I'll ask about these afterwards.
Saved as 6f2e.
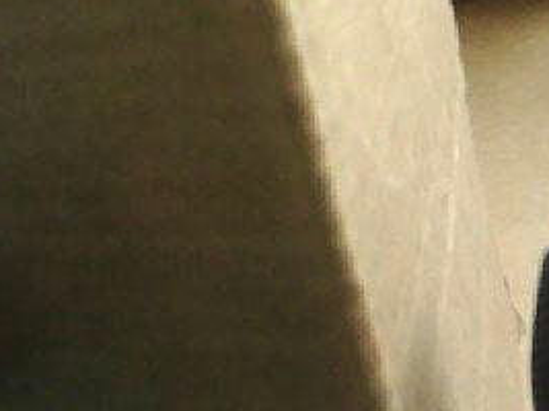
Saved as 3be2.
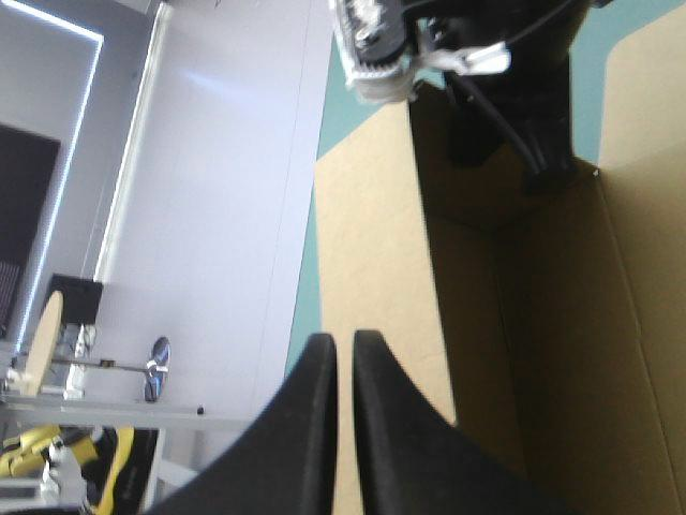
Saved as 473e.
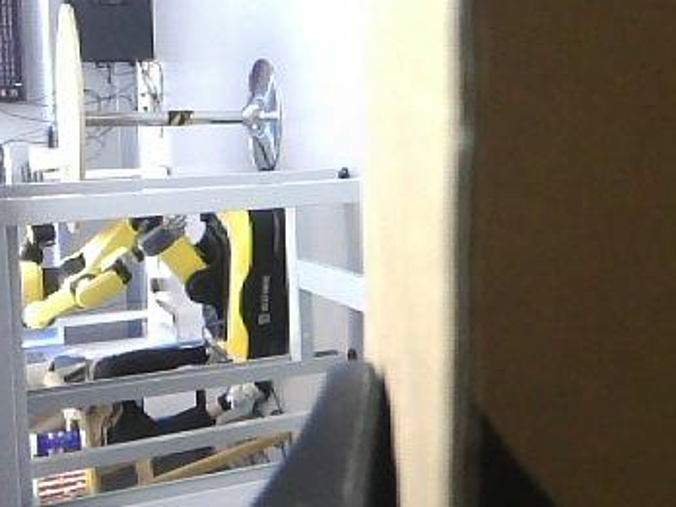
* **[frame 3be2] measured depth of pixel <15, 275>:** 381 centimeters
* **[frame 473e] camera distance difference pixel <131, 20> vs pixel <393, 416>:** 391 centimeters
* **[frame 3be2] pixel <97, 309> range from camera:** 402 centimeters
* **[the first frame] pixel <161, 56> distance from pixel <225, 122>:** 1 centimeter
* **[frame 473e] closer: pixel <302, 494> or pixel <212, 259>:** Pixel <302, 494>
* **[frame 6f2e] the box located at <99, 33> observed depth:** 10 centimeters
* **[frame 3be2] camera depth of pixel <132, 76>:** 418 centimeters
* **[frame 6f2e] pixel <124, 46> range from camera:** 10 centimeters
